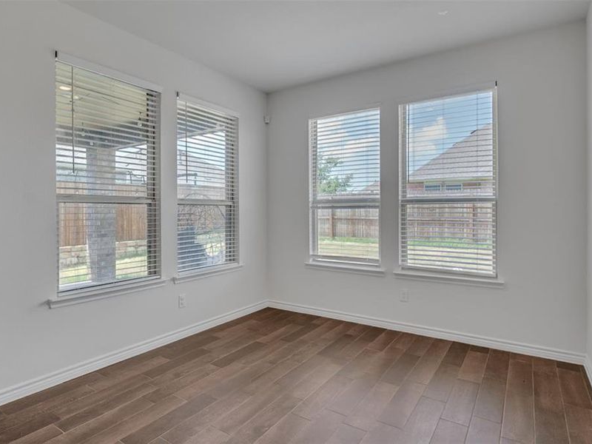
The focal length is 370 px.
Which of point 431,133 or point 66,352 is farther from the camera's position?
point 431,133

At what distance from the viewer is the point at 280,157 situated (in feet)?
15.0

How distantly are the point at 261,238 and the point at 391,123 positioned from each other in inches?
80.2

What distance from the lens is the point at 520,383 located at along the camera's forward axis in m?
2.66

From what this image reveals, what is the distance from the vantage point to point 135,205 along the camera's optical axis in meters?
3.18

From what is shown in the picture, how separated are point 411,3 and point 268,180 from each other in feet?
8.36

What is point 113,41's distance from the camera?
2.95m

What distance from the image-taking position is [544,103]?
3096mm

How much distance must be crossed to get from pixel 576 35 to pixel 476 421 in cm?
299

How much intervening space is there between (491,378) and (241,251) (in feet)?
8.90

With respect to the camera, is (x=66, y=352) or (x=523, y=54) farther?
(x=523, y=54)

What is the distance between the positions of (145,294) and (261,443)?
5.94ft

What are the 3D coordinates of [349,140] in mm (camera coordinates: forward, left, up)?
(4127, -593, 900)

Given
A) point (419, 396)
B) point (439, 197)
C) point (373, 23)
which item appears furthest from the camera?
point (439, 197)

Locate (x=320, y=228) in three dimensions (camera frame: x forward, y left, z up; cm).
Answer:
(439, -28, -7)

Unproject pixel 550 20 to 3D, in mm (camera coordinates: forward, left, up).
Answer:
(2948, -1990, 1581)

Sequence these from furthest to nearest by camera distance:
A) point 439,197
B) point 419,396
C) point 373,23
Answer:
point 439,197
point 373,23
point 419,396

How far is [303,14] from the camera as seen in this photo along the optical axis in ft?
9.22

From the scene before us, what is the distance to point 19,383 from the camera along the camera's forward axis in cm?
240

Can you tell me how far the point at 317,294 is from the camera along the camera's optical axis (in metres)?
4.36

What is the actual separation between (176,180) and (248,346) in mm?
1685

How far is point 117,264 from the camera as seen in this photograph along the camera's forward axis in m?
3.04

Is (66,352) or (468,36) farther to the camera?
(468,36)
